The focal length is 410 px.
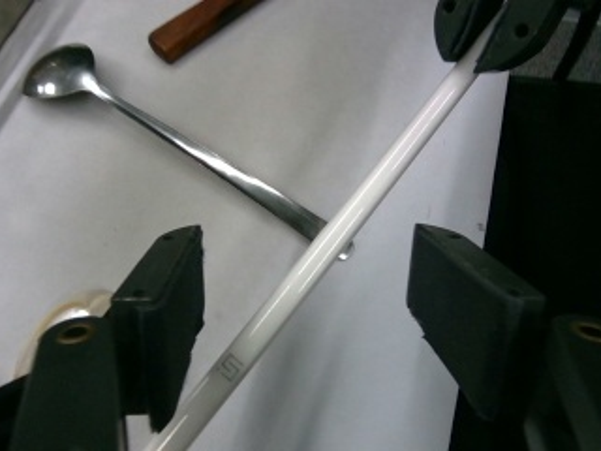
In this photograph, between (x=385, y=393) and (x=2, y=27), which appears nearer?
(x=385, y=393)

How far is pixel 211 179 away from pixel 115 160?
1.79 inches

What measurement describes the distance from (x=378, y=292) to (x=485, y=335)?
8.6 centimetres

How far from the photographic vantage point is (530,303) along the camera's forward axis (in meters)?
0.064

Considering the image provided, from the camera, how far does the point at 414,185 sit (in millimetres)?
170

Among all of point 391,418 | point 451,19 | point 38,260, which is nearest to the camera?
point 451,19

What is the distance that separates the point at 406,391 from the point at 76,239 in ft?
0.465

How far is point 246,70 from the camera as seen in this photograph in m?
0.193

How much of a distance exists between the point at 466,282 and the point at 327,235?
0.108 ft

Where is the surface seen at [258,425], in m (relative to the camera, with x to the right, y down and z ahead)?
(-0.015, 0.069, 0.139)

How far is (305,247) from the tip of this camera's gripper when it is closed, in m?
0.048

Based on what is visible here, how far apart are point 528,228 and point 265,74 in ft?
0.447

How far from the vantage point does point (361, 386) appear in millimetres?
144

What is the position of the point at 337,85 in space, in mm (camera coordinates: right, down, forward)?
(17, -64, 189)

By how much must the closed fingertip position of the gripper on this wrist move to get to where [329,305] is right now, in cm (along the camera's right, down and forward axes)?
(0.8, 2.2, 4.0)

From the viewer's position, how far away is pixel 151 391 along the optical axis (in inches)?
2.79

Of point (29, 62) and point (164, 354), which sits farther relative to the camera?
point (29, 62)

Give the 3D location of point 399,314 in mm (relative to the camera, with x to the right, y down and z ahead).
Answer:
(36, 33, 152)

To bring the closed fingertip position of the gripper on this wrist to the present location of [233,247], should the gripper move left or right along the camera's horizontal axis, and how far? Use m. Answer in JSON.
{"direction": "left", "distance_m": 0.029}

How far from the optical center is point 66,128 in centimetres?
18.4

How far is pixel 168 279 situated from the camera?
0.250 feet

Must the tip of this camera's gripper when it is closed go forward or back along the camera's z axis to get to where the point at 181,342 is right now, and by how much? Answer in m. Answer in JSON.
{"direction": "back", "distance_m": 0.034}

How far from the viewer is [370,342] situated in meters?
0.149

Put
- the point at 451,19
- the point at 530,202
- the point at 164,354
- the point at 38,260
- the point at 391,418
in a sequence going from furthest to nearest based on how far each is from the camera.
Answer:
1. the point at 530,202
2. the point at 38,260
3. the point at 391,418
4. the point at 451,19
5. the point at 164,354

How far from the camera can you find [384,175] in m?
0.100

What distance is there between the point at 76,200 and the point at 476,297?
0.163 metres

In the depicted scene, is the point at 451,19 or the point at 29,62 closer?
the point at 451,19
